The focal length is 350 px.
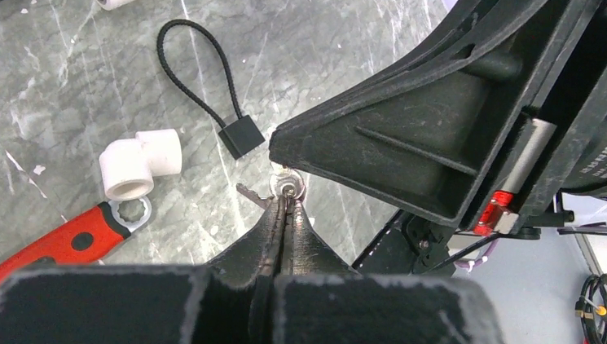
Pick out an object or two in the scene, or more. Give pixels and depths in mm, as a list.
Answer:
- key [284,185]: 153 mm
- square tag [241,137]: 326 mm
- white elbow fitting [139,164]: 259 mm

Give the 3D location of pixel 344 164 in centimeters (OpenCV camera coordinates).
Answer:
(1.7, -0.3, 14.6)

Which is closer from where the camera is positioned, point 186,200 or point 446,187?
point 446,187

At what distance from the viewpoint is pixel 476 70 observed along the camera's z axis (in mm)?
130

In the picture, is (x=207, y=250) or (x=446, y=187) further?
(x=207, y=250)

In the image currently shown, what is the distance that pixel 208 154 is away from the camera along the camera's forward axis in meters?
0.328

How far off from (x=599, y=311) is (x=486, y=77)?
82.9 centimetres

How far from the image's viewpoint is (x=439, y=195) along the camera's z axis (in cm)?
14.9

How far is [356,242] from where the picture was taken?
410mm

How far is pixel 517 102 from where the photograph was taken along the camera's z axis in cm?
12.4

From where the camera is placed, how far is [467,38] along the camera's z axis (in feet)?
0.428

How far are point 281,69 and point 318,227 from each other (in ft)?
0.580

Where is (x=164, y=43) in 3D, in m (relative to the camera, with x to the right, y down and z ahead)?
(-0.126, -0.117, 0.317)

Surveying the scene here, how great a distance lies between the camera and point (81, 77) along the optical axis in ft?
0.912

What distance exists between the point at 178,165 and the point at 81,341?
26.3 cm

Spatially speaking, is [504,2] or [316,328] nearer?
[316,328]

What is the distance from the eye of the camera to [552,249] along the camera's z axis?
2.173ft

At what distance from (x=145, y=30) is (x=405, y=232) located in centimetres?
36.5
